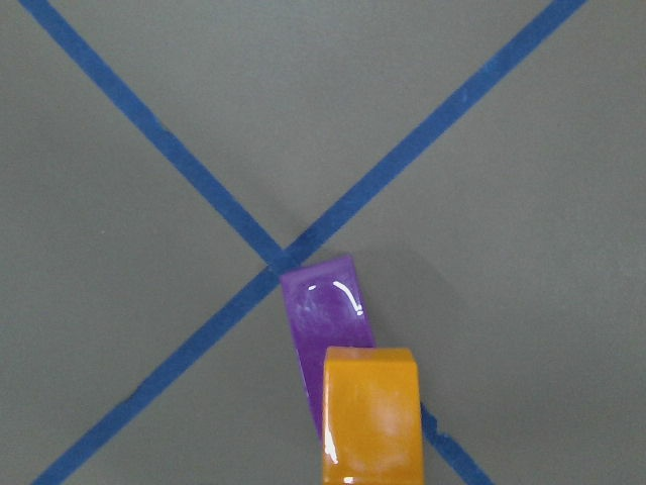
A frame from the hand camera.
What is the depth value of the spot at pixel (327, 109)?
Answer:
It's 20.7 centimetres away.
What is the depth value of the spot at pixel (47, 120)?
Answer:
It's 21.5 centimetres away.
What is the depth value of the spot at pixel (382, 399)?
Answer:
It's 14.5 centimetres away.
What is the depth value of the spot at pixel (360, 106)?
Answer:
It's 20.6 centimetres away.
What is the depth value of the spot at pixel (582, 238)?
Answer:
It's 20.2 centimetres away.
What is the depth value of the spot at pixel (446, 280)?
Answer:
It's 20.7 centimetres away.
